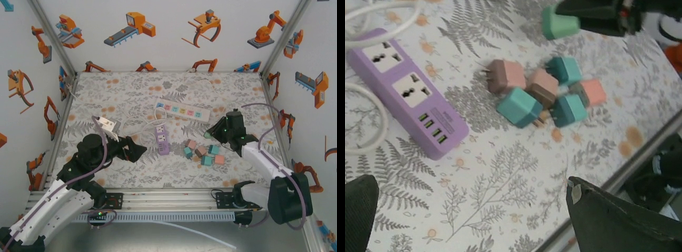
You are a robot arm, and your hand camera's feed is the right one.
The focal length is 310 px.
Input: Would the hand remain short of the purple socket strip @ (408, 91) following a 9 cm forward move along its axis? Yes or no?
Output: Yes.
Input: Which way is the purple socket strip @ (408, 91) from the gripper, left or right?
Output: Left.
